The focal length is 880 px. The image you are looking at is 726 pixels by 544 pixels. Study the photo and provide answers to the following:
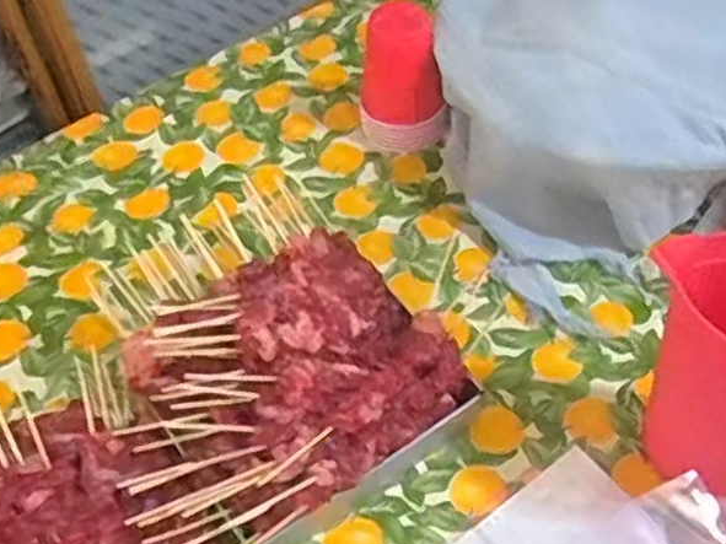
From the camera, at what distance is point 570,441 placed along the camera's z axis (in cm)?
75.8

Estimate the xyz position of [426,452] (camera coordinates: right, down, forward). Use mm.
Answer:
(56, 157, 758)

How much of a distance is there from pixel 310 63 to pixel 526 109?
0.361 metres

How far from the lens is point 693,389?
2.036 feet

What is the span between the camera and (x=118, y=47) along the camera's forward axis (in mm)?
1349

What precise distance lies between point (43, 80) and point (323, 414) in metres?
0.841

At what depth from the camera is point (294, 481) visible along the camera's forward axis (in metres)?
0.674

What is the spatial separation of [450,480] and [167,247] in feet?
1.279

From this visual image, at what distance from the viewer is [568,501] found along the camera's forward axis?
0.720 m

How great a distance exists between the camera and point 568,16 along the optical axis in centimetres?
84.7

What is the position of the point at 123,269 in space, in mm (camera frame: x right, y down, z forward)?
(-240, -2, 894)

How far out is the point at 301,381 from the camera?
711 mm

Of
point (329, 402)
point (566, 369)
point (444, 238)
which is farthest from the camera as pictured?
point (444, 238)

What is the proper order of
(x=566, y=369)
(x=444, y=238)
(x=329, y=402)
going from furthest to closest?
1. (x=444, y=238)
2. (x=566, y=369)
3. (x=329, y=402)

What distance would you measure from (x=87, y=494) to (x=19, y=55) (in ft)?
2.728

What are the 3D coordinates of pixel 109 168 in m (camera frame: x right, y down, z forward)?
(-0.278, -0.113, 0.985)

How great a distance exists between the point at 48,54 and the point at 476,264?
0.761 meters

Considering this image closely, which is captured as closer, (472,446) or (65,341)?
(472,446)

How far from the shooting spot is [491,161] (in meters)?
0.864

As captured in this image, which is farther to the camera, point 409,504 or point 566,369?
point 566,369

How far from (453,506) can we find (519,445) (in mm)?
81

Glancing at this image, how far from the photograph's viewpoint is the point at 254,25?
1501 millimetres

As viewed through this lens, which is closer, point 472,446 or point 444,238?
point 472,446
